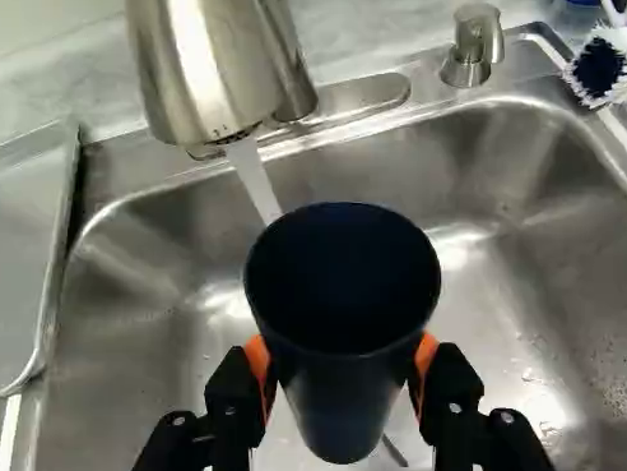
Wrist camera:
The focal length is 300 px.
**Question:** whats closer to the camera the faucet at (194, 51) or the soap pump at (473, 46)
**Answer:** Closer: the faucet

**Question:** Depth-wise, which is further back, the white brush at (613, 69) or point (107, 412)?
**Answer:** The more distant is point (107, 412).

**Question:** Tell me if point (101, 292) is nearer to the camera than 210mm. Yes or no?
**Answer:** No

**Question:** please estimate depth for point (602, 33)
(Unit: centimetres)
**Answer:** Maybe 26.5cm.

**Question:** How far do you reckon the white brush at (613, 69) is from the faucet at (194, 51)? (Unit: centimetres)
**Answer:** Around 34.3cm.

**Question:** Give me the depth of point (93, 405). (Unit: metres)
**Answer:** 0.293m from the camera.

